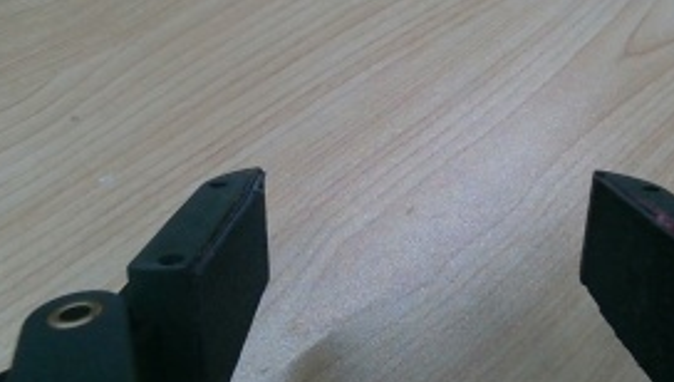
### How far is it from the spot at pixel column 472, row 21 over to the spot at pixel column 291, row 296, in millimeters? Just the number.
112

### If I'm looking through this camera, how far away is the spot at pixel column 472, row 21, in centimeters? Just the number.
17.9

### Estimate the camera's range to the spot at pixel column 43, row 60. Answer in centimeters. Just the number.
19.7

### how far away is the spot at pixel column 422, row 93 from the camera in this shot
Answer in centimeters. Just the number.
16.2

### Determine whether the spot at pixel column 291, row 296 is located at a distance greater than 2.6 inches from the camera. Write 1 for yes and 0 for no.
1

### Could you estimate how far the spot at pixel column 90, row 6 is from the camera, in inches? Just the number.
8.4

